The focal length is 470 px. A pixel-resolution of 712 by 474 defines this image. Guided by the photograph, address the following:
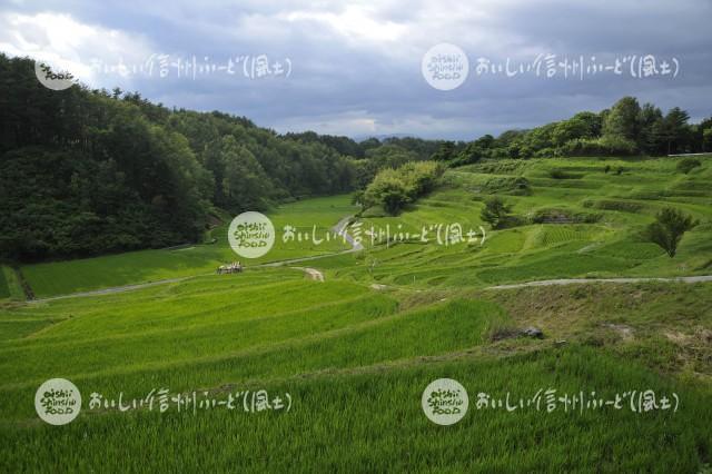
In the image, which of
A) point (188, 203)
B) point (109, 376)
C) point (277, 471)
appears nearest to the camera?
point (277, 471)

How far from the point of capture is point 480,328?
475 inches

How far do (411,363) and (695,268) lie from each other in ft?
61.1

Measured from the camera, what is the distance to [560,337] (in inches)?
383

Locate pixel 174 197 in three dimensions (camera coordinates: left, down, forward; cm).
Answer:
(3052, -663, 7881)

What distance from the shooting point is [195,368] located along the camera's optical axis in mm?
9891

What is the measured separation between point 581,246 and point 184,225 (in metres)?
60.7

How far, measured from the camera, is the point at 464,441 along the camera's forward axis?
585 centimetres

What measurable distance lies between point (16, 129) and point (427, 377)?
8477 cm

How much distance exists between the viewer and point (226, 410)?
6.73 meters

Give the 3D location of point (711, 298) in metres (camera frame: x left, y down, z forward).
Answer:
(-8.63, 1.50, 11.40)

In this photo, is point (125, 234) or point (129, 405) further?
point (125, 234)

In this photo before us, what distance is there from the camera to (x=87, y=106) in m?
77.8

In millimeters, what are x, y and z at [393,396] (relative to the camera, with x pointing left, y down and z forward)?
(-560, 2399, 7059)

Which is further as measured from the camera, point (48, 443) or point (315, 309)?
point (315, 309)

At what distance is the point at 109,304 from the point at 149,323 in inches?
651

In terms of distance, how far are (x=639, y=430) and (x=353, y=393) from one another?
153 inches

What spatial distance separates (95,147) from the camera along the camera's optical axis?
77.5m

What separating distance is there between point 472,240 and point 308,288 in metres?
28.4

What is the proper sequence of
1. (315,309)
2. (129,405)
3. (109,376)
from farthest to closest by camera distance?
(315,309)
(109,376)
(129,405)

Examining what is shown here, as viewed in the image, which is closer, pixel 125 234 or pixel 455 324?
pixel 455 324

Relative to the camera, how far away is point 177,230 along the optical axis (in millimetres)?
75688

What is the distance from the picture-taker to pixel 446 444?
578 cm
